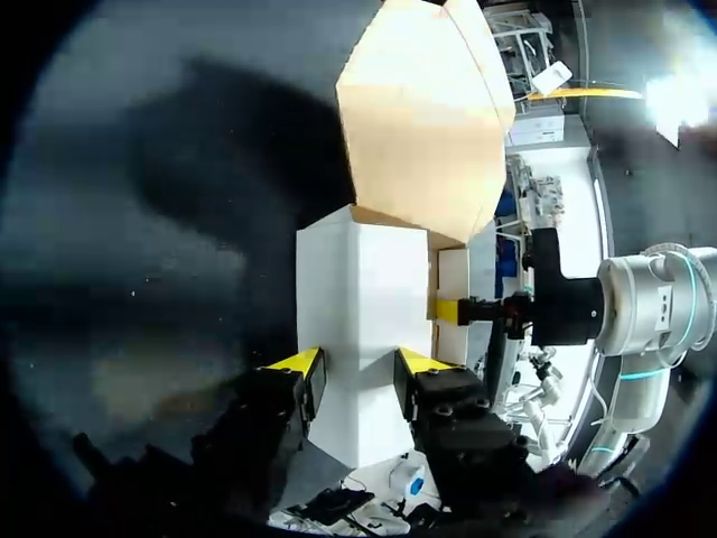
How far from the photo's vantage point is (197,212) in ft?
0.281

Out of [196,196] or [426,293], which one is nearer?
[196,196]

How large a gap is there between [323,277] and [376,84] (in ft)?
0.297

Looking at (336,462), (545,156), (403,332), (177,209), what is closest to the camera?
(177,209)

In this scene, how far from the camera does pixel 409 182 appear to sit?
0.122m

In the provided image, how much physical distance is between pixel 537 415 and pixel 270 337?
1507mm

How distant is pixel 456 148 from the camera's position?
13.8cm

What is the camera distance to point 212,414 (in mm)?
82

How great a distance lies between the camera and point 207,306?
0.089 meters

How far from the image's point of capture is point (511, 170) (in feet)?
11.860

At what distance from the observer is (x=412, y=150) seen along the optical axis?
0.367 ft

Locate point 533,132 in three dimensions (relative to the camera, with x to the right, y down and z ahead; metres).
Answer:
(3.046, -2.291, 2.848)

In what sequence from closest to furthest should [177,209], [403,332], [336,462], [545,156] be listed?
[177,209]
[403,332]
[336,462]
[545,156]

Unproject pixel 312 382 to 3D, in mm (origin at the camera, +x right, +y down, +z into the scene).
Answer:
(-20, 49, 86)

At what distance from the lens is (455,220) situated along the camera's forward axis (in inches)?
7.22

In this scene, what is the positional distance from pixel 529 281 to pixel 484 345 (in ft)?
13.388

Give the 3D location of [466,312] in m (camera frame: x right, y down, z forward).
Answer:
(0.109, 0.051, 0.223)

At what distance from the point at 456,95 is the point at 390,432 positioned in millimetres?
206

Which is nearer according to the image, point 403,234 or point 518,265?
point 403,234

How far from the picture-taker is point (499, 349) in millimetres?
1035

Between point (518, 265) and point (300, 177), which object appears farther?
point (518, 265)

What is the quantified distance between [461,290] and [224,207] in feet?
0.761

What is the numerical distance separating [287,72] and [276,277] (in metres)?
0.136
